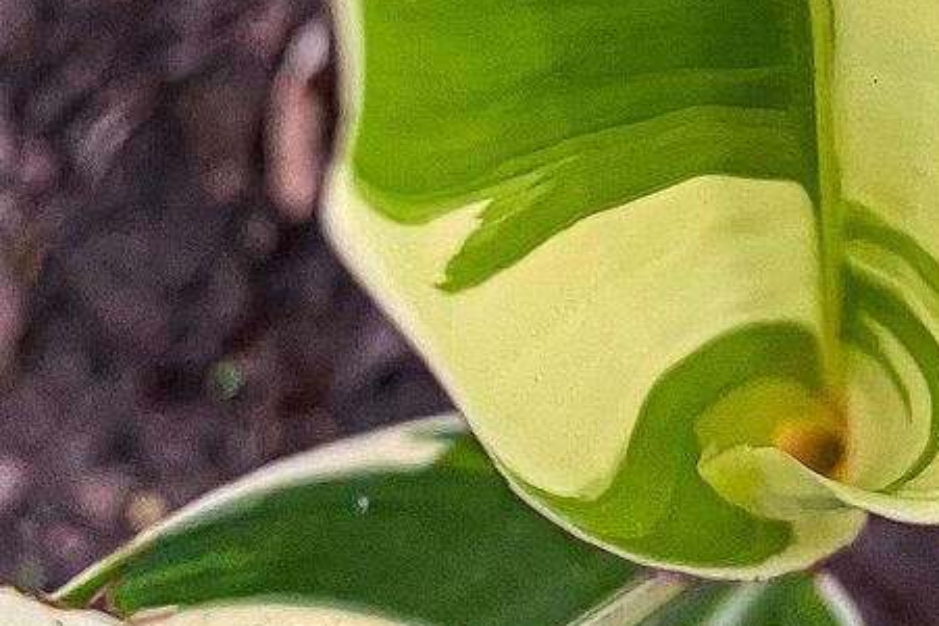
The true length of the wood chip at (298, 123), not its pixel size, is three centimetres.
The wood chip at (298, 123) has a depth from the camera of forty-four centimetres.
